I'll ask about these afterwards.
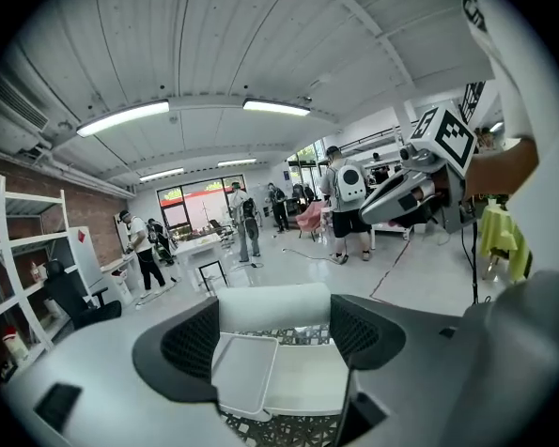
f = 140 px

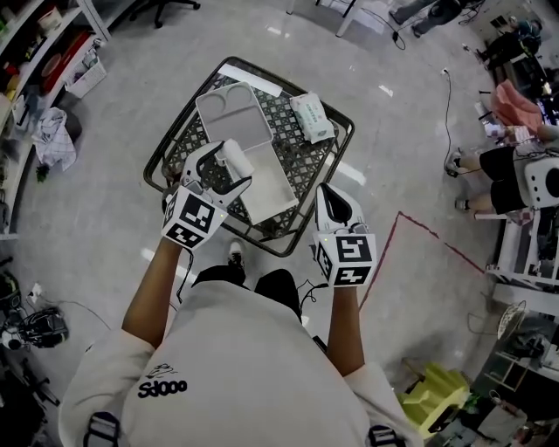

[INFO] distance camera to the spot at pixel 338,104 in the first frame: 7.9 ft
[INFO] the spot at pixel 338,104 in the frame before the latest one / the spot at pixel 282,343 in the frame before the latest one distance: 12.5 ft
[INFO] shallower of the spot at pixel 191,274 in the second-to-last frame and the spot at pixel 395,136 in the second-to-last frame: the spot at pixel 395,136 in the second-to-last frame
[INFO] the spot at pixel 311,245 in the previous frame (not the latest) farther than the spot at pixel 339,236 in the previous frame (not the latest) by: 3.5 ft
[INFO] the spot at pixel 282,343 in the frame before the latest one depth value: 1.2 ft
